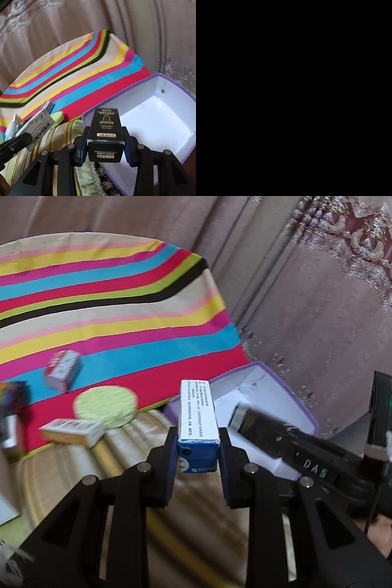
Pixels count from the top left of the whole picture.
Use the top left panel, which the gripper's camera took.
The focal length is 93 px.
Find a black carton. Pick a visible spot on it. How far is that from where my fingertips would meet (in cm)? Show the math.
Where the fingertips would meet: pixel (105, 130), depth ≈ 12.9 cm
Black carton: pixel (106, 134), depth ≈ 9.2 cm
Forward = object depth - fingertip depth = 9.2 - 12.9 = -3.7 cm
Right of the fingertips ≈ 0.0 cm
Down from the fingertips ≈ -0.6 cm
Total distance = √(forward² + right² + down²) = √((-3.7)² + 0.0² + (-0.6)²) = 3.7 cm
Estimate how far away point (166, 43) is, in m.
0.576
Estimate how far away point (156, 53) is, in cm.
75.8
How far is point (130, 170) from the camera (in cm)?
20.3
